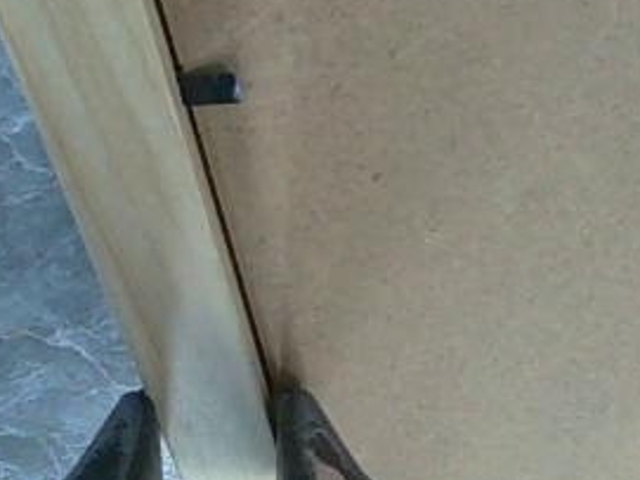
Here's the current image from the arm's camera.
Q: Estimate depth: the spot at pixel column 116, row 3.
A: 10.4 cm.
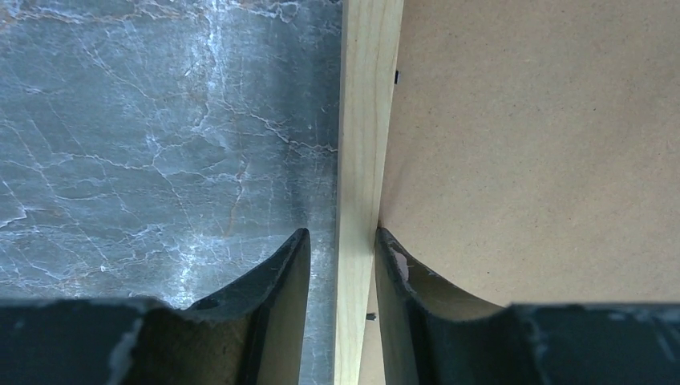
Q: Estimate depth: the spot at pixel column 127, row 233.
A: 14.8 cm.
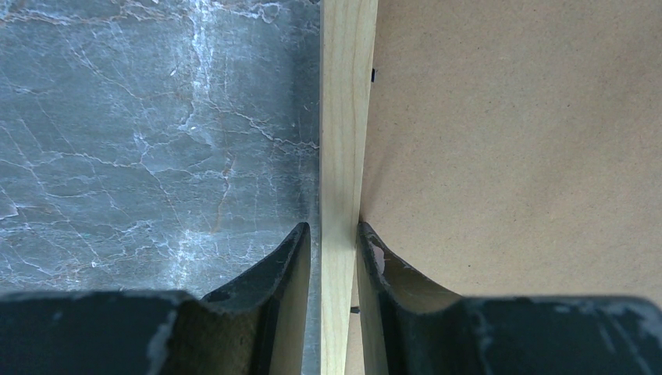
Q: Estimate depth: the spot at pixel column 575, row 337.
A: 3.1 cm.
